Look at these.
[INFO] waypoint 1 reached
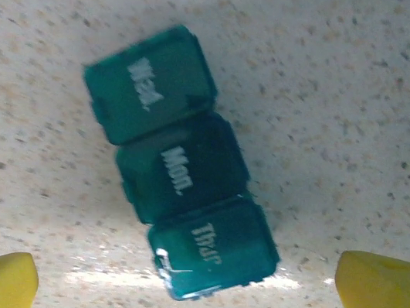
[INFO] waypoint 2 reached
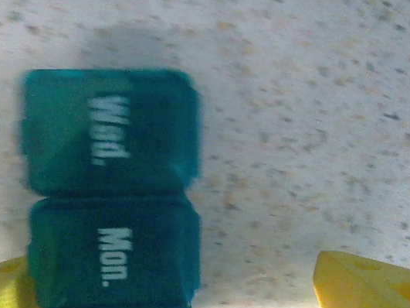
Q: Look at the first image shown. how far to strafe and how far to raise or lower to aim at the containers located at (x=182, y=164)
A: 0.0in to the left / 1.0in up.
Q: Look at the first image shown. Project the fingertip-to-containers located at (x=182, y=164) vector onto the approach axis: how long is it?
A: Roughly 0.8in.
